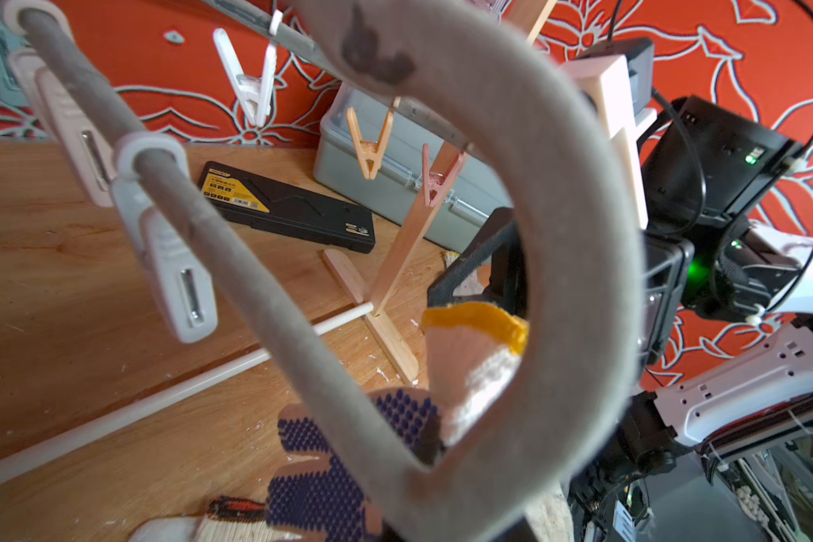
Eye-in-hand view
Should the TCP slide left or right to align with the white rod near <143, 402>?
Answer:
Left
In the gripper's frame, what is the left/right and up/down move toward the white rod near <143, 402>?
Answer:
Left by 25 centimeters, down by 13 centimeters
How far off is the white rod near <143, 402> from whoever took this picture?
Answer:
26 centimeters
